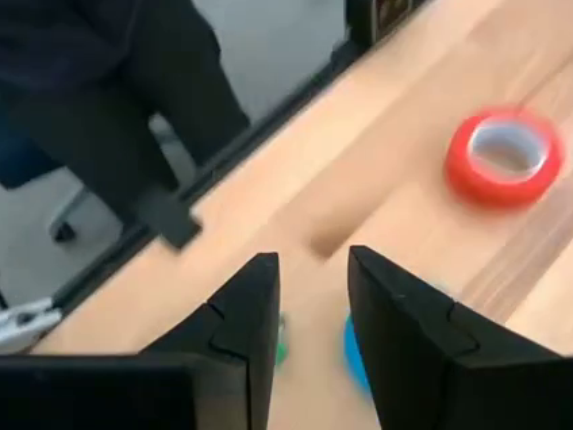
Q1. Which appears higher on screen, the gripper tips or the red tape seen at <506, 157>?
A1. the red tape seen at <506, 157>

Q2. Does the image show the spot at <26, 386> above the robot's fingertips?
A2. no

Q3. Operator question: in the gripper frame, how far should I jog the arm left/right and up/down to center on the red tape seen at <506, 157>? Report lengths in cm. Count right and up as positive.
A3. 13.7, -2.1

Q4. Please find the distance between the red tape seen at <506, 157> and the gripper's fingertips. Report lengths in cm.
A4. 21.6

